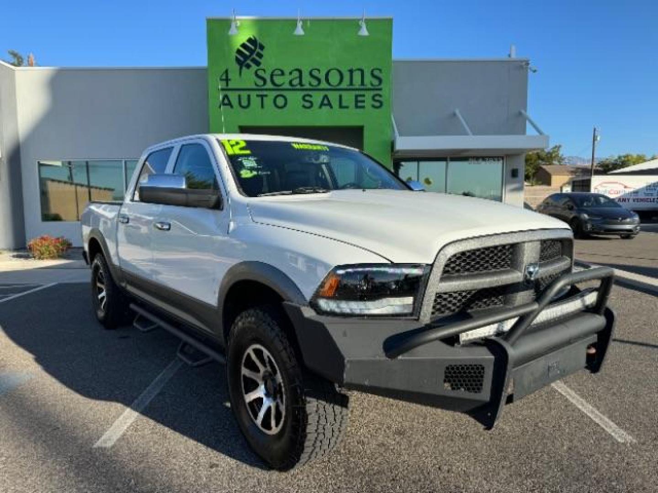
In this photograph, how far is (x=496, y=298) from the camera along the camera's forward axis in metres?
2.57

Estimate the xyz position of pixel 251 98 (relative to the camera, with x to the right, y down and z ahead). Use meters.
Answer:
(-2.05, -3.92, 13.19)

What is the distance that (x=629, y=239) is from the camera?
53.3 ft

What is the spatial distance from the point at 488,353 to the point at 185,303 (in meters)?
2.25

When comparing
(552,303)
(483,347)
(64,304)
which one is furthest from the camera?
(64,304)

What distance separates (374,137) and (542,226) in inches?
430

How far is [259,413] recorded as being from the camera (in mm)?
2820

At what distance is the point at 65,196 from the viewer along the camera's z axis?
49.2 feet

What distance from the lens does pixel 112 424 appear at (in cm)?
330

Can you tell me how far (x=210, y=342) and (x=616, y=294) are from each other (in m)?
6.13

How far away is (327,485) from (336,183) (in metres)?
2.10

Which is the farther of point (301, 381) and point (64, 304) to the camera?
point (64, 304)

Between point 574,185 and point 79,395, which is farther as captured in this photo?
point 574,185

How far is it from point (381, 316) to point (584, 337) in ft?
4.06

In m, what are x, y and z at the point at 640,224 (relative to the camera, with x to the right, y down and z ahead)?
(15.37, -1.09, 24.59)

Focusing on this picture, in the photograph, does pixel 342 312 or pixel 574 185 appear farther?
pixel 574 185

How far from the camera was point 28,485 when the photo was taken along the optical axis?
2625mm

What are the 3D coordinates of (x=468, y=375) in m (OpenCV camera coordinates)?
(0.63, 0.58, 2.25)

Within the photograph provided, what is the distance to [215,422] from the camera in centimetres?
332

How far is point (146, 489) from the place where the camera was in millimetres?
2590

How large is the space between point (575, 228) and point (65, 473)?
16.9 meters

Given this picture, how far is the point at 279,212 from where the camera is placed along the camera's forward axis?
286 centimetres

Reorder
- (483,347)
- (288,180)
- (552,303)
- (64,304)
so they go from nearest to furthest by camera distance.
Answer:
(483,347)
(552,303)
(288,180)
(64,304)
